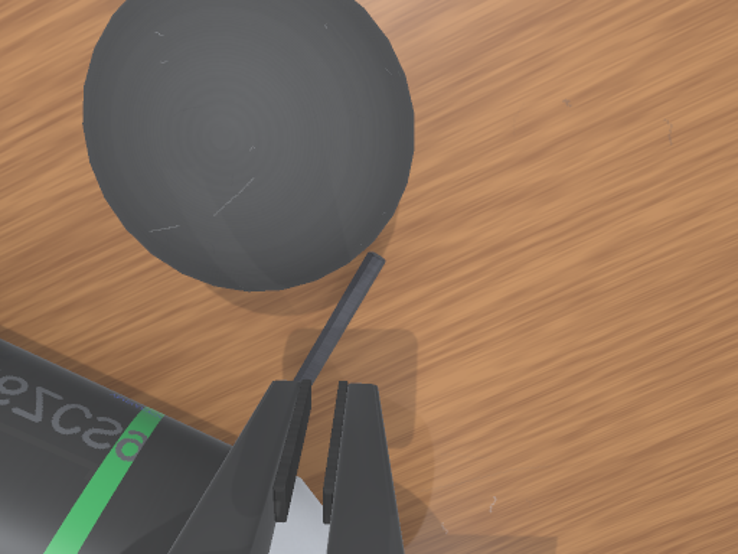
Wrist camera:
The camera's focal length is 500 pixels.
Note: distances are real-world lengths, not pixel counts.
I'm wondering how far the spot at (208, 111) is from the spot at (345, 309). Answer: 7.1 centimetres
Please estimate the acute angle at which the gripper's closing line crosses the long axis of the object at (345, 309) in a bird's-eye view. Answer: 62°
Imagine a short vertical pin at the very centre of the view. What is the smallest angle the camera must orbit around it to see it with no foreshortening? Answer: 74°
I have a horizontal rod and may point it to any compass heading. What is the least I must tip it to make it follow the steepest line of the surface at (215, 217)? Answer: 23°
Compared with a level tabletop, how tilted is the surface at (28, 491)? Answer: 55°
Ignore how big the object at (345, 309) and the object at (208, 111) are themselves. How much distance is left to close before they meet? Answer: 1.5 centimetres
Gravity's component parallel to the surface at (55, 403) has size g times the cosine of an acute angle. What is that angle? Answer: 2°
